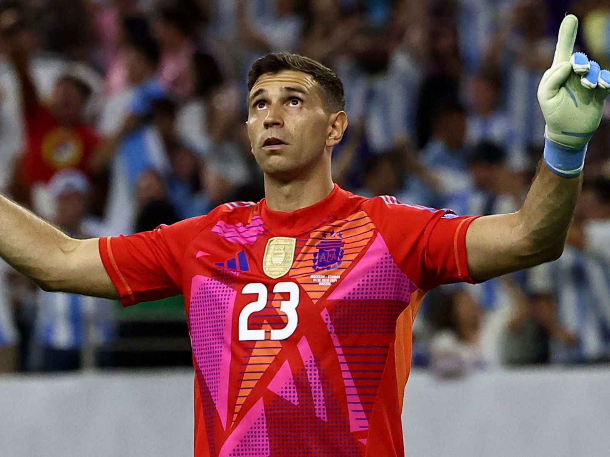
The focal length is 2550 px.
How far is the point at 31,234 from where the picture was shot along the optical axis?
9.18 m

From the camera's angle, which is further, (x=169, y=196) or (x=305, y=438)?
(x=169, y=196)

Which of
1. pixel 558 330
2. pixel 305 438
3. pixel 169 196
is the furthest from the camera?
pixel 169 196

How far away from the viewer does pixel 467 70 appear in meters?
22.8

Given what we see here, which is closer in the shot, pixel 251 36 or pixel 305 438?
pixel 305 438

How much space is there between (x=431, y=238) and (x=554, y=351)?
28.6 ft

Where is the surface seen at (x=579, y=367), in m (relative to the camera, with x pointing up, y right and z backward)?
(-0.90, 1.78, -16.58)

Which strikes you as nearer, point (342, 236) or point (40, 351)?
point (342, 236)

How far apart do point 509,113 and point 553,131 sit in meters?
14.1

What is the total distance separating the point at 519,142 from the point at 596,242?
15.4 feet

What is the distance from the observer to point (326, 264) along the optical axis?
8.83 meters

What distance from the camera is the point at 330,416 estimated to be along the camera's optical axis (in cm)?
849

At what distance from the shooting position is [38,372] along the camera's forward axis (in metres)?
18.2

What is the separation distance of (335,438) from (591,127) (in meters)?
1.50

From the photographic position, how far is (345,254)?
8833 millimetres

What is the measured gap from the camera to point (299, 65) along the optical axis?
372 inches

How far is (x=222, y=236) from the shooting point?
30.6 feet

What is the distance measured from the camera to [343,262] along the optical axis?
28.8 feet

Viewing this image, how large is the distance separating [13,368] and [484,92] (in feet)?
16.6

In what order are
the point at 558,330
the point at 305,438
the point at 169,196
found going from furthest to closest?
the point at 169,196, the point at 558,330, the point at 305,438

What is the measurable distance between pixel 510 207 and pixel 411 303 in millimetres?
9879

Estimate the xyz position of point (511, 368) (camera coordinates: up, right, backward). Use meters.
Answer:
(-0.93, 1.37, -16.97)

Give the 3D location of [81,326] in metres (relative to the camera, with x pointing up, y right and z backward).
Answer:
(-0.69, -1.56, -17.85)
